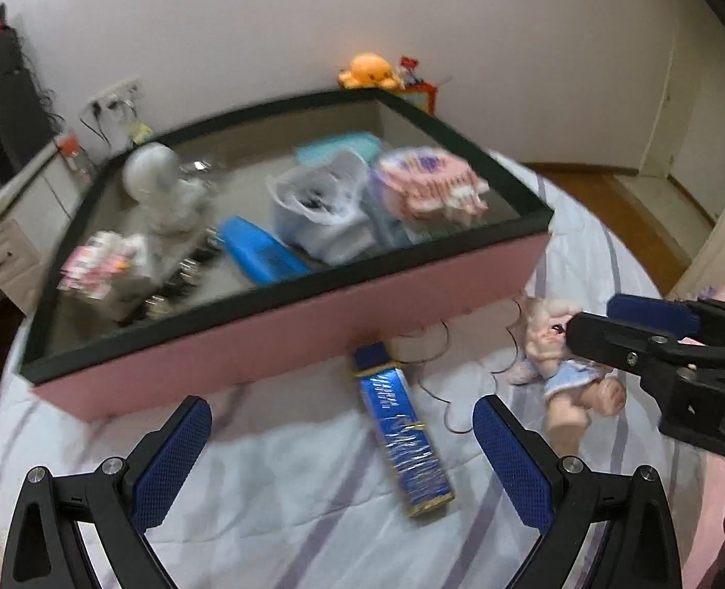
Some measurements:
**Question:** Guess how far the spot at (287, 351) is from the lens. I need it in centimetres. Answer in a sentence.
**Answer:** Looking through the camera, the spot at (287, 351) is about 13.2 centimetres away.

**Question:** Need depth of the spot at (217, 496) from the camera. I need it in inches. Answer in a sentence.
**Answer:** The distance between the lens and the spot at (217, 496) is 4.1 inches.

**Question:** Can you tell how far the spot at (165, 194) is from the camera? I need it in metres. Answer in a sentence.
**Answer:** Looking through the camera, the spot at (165, 194) is about 0.180 metres away.

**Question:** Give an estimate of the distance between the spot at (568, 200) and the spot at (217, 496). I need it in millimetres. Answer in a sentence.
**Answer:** The spot at (568, 200) and the spot at (217, 496) sit about 334 millimetres from each other.

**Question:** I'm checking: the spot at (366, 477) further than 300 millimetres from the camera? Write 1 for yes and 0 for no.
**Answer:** 0

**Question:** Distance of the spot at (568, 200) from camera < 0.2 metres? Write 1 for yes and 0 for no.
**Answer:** 0

